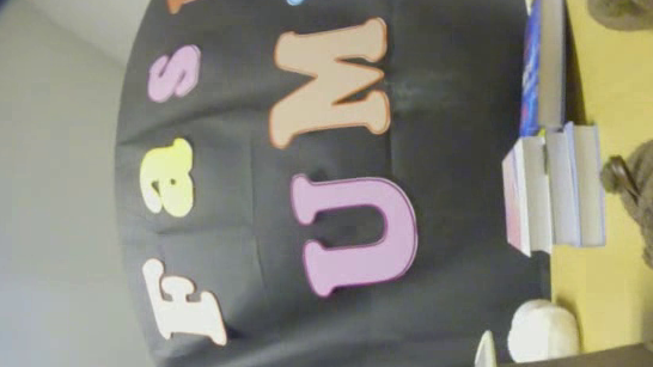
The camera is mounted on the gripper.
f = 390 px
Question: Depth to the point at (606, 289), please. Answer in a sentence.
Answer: The depth is 35.1cm.

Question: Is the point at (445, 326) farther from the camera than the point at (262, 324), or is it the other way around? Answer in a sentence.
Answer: It would be the point at (262, 324).

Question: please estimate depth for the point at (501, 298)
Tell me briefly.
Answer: 87.0cm.

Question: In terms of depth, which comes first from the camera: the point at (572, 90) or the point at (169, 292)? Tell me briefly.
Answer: The point at (572, 90), it seems.

